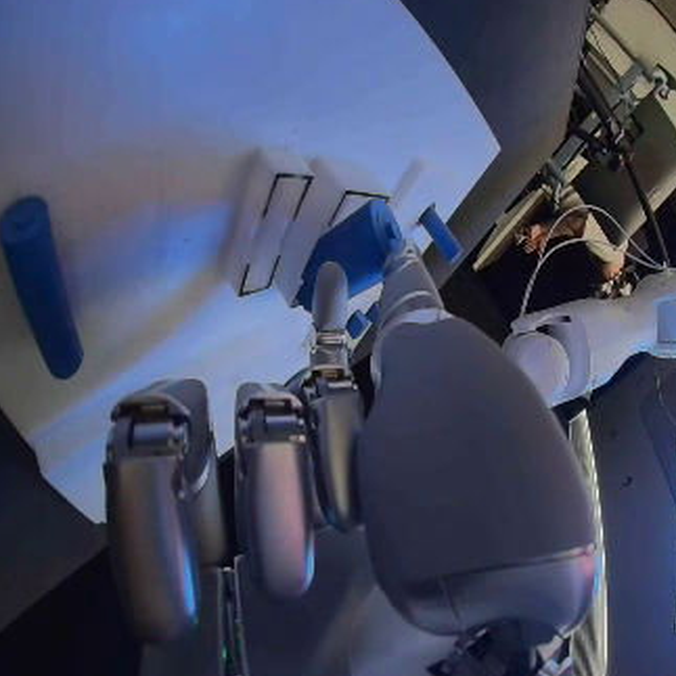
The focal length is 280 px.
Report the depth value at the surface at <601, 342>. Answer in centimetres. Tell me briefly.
Approximately 27.4 centimetres.

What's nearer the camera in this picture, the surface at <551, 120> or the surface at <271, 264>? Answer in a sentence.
The surface at <271, 264> is nearer.

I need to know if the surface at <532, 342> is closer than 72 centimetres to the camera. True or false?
true

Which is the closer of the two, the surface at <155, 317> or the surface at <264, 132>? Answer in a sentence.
The surface at <264, 132> sits closer.

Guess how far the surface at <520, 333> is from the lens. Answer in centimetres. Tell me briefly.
Roughly 32.3 centimetres from the viewpoint.

